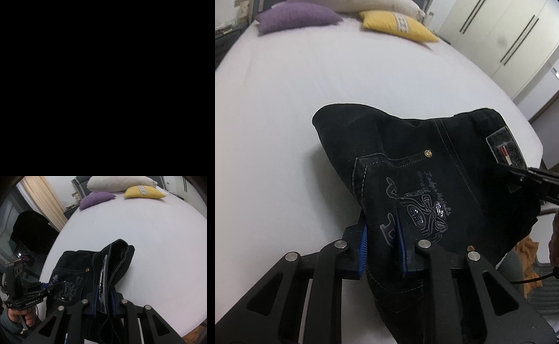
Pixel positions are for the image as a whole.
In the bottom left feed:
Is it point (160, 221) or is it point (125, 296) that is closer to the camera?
point (125, 296)

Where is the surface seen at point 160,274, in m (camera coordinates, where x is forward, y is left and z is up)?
(0.185, -0.162, -0.027)

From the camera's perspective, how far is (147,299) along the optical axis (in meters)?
0.168

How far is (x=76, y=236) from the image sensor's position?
42.3cm

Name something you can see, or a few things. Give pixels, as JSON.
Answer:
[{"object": "white pillow", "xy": [120, 182]}, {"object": "jeans", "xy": [80, 269]}]

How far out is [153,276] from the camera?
0.626 feet

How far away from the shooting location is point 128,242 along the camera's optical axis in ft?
0.911

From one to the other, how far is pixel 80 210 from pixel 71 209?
919 mm

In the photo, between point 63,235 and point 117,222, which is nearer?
point 117,222

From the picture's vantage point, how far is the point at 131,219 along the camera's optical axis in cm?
34.8

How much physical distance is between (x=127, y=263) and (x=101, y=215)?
1.577ft

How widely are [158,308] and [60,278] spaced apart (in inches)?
11.75

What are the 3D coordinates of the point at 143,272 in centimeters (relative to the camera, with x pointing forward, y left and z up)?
(20.8, -11.2, -2.2)

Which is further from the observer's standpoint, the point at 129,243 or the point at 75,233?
the point at 75,233

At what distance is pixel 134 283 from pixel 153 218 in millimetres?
357

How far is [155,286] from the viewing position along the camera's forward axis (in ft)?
0.577

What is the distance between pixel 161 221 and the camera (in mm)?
280

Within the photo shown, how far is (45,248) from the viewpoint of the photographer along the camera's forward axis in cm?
89.4
